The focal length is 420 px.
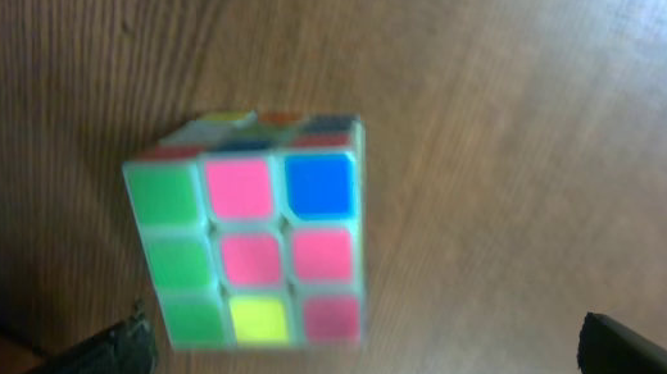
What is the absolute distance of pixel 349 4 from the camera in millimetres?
137

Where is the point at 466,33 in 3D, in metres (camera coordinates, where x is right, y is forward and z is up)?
(0.045, 0.138, 0.052)

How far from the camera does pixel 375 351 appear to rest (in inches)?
7.36

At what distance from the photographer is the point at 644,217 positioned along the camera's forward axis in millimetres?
157

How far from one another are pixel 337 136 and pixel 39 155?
0.408ft

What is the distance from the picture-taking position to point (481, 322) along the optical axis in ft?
0.585

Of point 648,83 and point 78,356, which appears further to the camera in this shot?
point 648,83

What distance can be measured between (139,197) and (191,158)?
1.7 cm

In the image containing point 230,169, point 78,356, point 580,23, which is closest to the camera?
point 78,356

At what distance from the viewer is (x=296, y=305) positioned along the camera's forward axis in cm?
11.3

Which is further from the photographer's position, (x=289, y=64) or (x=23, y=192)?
(x=23, y=192)

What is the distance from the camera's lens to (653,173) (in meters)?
0.150

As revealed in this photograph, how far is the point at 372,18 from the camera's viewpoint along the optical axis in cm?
13.8

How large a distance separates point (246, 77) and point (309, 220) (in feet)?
0.227

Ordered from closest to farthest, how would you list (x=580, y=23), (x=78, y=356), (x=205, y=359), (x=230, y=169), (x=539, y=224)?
(x=78, y=356)
(x=230, y=169)
(x=580, y=23)
(x=539, y=224)
(x=205, y=359)

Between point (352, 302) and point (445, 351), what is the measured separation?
0.097m

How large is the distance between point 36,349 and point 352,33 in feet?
0.652

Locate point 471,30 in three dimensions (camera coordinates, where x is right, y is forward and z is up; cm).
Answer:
(4.7, 13.7, 5.3)

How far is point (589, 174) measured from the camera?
15.2 centimetres

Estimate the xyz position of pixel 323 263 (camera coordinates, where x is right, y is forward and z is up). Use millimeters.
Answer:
(-2, 107, -20)

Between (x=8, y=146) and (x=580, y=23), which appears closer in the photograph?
(x=580, y=23)

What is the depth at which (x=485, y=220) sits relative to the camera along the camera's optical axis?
6.35 inches
